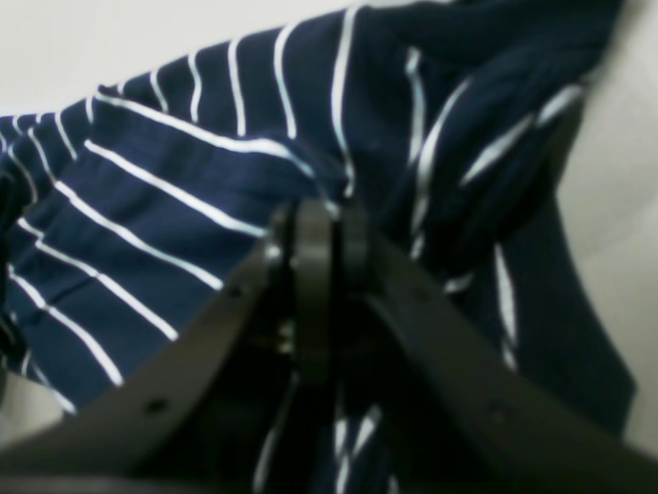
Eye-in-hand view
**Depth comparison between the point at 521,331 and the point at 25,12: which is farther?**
The point at 25,12

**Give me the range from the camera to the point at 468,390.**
0.062 meters

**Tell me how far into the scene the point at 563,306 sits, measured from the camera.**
0.120 meters

